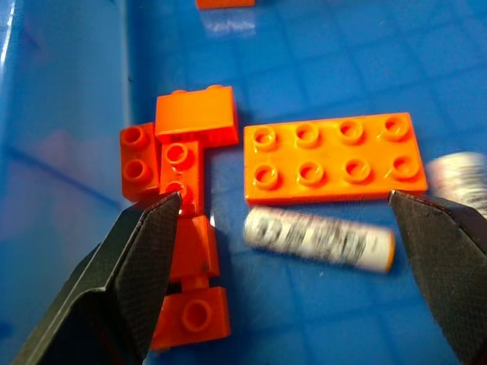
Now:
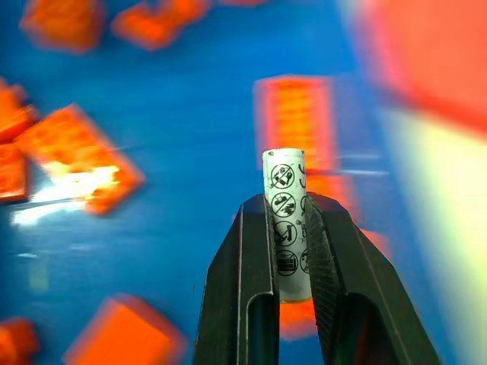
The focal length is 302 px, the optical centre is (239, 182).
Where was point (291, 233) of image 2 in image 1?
moved
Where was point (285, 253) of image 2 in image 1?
moved
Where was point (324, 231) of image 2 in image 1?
on the gripper
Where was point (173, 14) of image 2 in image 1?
out of view
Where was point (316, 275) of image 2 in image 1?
on the gripper
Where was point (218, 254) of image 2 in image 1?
on the gripper
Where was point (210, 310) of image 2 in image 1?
on the gripper
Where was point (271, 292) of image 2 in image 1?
on the gripper
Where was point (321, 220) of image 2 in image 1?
on the gripper
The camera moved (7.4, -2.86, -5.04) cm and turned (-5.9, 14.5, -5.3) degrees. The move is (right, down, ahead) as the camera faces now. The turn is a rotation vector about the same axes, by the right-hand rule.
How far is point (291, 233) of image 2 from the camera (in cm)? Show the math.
Same point in image 1: it moved, so can't triangulate
Depth by eye ~ 8.9 cm
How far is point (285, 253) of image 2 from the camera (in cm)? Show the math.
Same point in image 1: it moved, so can't triangulate
Depth by eye ~ 8.8 cm
